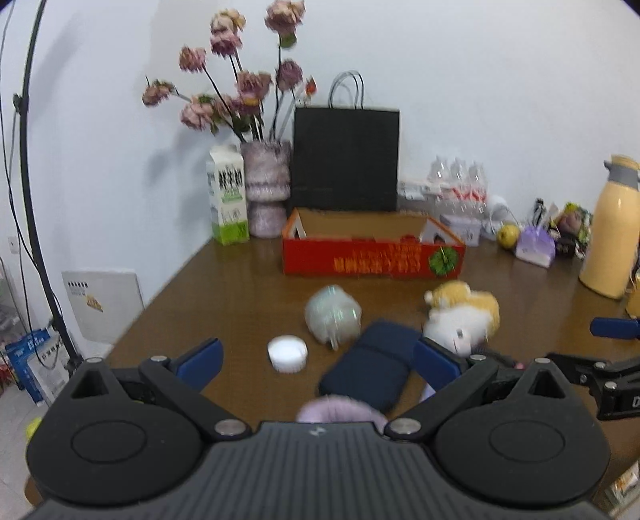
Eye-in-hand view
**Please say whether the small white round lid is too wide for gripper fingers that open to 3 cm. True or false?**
true

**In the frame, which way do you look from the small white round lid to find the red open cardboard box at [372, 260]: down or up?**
up

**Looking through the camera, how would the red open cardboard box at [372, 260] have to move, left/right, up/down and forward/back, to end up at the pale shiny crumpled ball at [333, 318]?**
left: 7.8 cm, down: 6.7 cm and back: 19.3 cm

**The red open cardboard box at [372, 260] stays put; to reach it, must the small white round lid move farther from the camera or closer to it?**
farther

